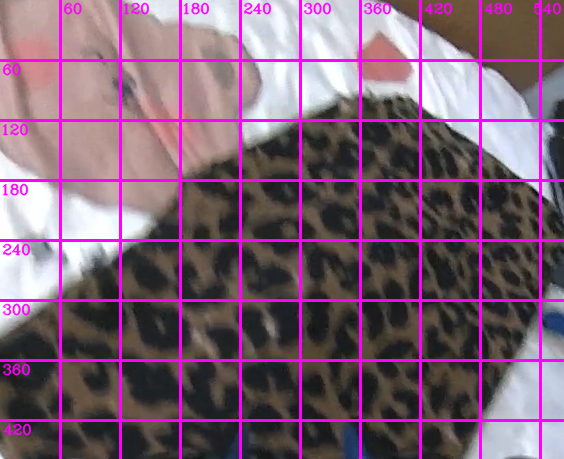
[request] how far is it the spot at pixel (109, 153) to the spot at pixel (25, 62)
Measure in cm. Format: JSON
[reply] {"estimate_cm": 8}
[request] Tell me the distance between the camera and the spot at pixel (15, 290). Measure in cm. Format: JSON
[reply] {"estimate_cm": 20}
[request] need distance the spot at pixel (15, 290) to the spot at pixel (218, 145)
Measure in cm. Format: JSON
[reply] {"estimate_cm": 14}
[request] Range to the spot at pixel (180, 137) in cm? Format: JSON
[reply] {"estimate_cm": 28}
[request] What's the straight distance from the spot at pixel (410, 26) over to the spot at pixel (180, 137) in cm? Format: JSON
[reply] {"estimate_cm": 28}
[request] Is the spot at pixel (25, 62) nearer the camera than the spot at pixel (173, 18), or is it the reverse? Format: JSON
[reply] {"estimate": "spot at pixel (25, 62)"}
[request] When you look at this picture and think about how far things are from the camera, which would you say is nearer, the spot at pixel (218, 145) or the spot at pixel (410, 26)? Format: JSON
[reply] {"estimate": "spot at pixel (218, 145)"}
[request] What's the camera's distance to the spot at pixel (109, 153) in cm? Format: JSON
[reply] {"estimate_cm": 26}
